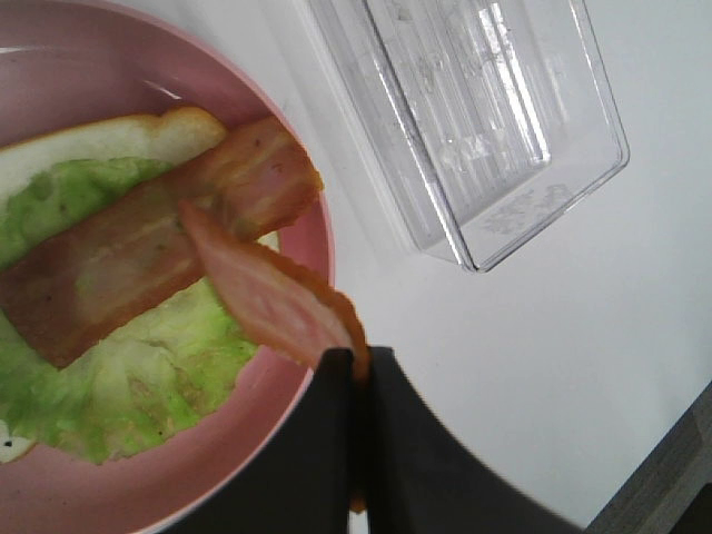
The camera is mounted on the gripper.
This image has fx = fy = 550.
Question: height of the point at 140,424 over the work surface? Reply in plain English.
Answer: It's 0.029 metres up.

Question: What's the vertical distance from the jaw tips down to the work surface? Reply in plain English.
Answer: I'd estimate 0.155 metres.

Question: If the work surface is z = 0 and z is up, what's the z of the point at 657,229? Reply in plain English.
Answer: It's 0.000 metres up.

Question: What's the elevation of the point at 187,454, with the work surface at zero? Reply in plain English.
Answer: It's 0.017 metres up.

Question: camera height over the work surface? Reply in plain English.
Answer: It's 0.258 metres up.

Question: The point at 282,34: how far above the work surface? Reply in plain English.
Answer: Its height is 0.000 metres.

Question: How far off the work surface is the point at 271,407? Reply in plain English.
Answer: It's 0.025 metres up.

